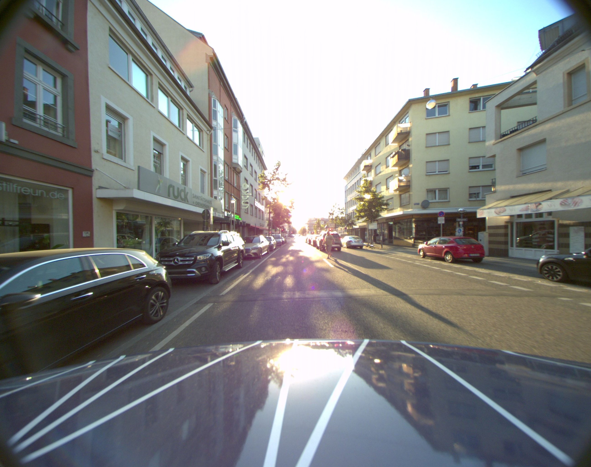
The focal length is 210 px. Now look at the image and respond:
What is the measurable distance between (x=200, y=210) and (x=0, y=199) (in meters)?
7.01

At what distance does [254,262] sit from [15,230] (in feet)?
29.2

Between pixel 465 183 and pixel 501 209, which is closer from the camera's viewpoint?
pixel 501 209

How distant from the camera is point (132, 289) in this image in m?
3.36

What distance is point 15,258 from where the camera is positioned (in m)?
5.78

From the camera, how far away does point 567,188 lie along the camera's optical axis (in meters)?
9.95

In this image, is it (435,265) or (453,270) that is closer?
(453,270)

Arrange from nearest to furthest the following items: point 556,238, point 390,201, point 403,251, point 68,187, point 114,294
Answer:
point 114,294, point 68,187, point 556,238, point 403,251, point 390,201

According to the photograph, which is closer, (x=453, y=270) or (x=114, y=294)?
(x=114, y=294)

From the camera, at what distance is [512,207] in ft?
36.9

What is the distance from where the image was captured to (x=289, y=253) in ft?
57.3

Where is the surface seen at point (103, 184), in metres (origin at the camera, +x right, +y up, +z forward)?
(-6.88, 1.82, 7.40)

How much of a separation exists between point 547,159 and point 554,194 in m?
1.93

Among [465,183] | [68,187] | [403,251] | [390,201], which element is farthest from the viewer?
[390,201]

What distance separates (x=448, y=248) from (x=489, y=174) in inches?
659

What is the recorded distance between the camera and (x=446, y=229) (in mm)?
26615

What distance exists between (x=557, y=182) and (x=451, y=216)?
12.4 meters

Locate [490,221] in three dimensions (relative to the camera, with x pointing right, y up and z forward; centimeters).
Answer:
(1303, 95, 1396)

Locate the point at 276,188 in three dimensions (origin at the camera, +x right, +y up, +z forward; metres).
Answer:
(-2.55, 5.96, 26.01)

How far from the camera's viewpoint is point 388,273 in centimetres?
853

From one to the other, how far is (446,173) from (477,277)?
18.8 meters

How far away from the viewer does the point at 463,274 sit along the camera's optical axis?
863 centimetres

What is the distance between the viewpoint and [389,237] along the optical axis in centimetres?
2957
